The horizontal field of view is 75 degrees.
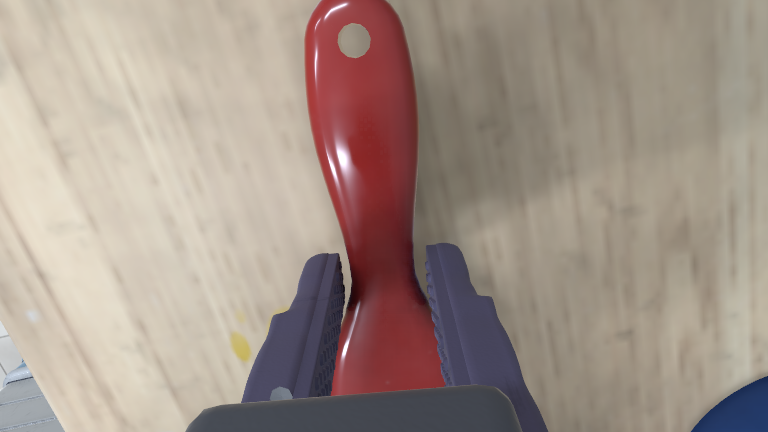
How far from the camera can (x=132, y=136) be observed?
0.594 feet

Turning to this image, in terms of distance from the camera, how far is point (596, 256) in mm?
197

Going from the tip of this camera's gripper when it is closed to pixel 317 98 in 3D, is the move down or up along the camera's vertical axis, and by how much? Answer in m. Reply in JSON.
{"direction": "up", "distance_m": 0.050}

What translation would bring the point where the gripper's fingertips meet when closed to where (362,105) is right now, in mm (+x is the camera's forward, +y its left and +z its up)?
(-32, 6, 48)

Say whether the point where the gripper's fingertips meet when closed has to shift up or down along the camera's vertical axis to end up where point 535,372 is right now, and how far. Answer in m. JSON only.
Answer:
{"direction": "down", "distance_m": 0.048}

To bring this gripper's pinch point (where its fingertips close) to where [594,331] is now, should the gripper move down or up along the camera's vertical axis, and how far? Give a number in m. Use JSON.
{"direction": "down", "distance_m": 0.029}

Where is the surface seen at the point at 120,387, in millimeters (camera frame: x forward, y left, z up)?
(217, 114, -74)

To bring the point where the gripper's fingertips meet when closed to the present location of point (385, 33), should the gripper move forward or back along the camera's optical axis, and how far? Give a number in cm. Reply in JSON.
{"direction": "back", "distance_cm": 3.6}

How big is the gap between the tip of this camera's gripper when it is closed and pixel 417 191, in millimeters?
36

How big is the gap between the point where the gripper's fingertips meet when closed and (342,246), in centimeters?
3.3

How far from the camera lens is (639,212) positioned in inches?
7.51

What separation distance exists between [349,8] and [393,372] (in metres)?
0.111

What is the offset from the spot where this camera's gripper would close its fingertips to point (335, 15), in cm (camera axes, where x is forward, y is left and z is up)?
(-3.8, 1.3, 7.0)

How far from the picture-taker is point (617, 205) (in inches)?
7.48

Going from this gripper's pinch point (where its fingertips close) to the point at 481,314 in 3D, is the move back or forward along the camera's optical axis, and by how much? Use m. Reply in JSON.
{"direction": "back", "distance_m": 0.048}

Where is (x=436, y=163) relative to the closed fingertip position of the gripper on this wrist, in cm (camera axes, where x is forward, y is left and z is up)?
(1.7, -1.9, 3.8)

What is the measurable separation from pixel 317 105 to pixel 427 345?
0.083 m

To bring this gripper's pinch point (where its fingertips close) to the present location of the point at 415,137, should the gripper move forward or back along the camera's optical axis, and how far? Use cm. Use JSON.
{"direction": "back", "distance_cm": 2.6}

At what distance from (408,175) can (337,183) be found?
0.81 inches

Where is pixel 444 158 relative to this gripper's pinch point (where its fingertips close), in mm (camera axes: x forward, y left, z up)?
(16, -22, 39)
